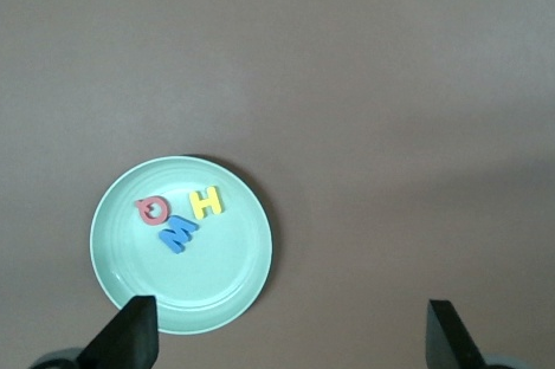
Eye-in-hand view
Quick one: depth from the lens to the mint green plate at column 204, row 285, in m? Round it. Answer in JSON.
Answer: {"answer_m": 0.52}
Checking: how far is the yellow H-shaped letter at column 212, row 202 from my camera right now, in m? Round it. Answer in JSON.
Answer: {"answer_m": 0.51}
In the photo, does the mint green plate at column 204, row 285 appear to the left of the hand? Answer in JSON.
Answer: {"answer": true}
